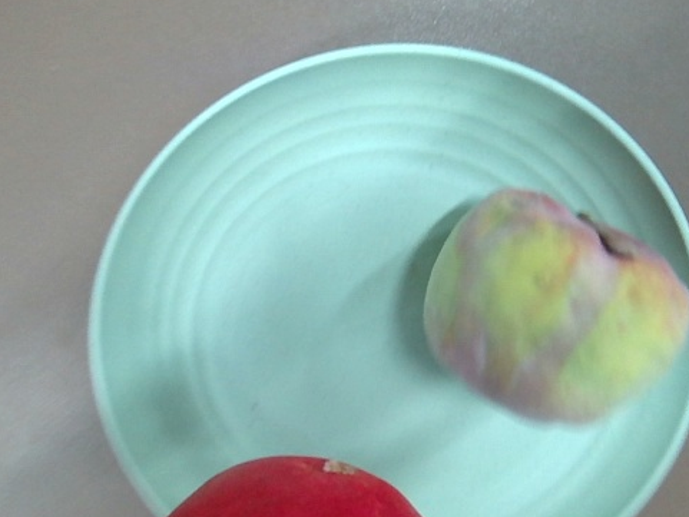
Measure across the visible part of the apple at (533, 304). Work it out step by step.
Physical size ≈ 7.4 cm
Endpoints: (439, 257), (665, 370)
Size in pixels = √((665 - 439)² + (370 - 257)²) = 253 px
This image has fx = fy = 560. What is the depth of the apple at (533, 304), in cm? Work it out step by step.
Depth = focal length × physical size / size in pixels = 560 × 7.4 / 253 = 16.4 cm
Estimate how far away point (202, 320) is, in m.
0.229
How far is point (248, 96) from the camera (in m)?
0.190
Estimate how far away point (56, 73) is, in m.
0.207
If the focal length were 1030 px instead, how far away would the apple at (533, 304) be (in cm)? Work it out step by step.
Depth = focal length × physical size / size in pixels = 1030 × 7.4 / 253 = 30.1 cm
